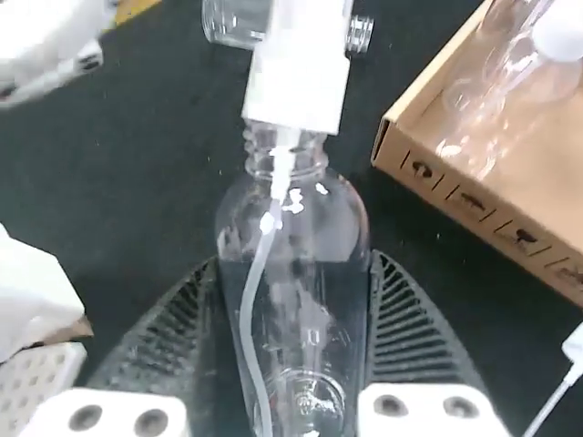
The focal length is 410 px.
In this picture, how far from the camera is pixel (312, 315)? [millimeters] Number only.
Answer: 116
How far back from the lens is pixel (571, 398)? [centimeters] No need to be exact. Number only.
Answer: 22
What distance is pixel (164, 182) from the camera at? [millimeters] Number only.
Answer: 268
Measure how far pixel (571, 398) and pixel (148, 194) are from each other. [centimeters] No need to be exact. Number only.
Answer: 27
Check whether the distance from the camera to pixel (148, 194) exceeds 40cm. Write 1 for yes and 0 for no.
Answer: 0
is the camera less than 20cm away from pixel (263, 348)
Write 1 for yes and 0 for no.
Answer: 1
